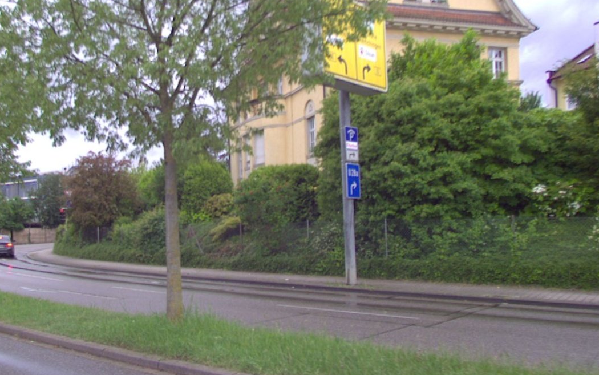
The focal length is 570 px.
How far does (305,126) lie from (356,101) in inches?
386

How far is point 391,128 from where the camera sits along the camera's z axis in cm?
1740

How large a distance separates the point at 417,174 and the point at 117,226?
1847 centimetres

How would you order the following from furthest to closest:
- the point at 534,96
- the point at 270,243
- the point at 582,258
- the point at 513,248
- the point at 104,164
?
the point at 104,164 → the point at 534,96 → the point at 270,243 → the point at 513,248 → the point at 582,258

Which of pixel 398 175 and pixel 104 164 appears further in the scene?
pixel 104 164

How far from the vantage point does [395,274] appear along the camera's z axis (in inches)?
648

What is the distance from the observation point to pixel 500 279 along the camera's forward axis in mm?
15015

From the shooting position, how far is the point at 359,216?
17.6 metres

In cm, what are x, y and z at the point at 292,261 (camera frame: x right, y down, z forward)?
(-26, 232, 1866)

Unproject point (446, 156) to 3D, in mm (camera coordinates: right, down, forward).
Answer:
(3864, -779, 16433)

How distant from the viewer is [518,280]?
14.8 metres

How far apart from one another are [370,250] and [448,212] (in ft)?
7.80

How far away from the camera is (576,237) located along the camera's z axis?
50.9 ft

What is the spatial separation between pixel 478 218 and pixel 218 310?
884cm

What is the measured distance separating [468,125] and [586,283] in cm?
489

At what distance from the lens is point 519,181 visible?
16.7 metres

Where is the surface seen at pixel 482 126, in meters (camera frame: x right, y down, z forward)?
(4.79, -1.54, 16.59)

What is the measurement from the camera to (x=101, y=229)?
3104cm

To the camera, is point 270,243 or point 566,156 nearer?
point 566,156

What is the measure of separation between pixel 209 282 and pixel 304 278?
3.05 m

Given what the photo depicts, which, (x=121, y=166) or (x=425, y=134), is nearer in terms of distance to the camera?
(x=425, y=134)

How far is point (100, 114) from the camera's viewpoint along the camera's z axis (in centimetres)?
811

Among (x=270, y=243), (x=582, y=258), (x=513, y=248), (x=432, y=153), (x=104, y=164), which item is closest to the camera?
(x=582, y=258)
